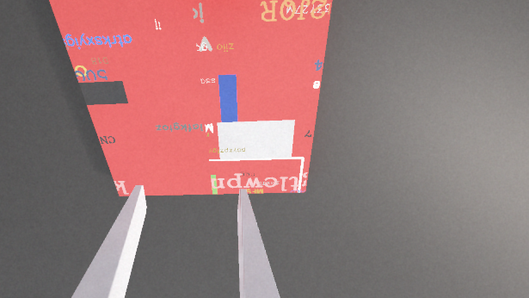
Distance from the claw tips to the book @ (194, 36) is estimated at 10.4 cm.
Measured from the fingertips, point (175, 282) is 30.4 cm away.
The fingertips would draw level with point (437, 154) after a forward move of 11.5 cm.
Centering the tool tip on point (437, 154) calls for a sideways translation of 18.3 cm to the right.
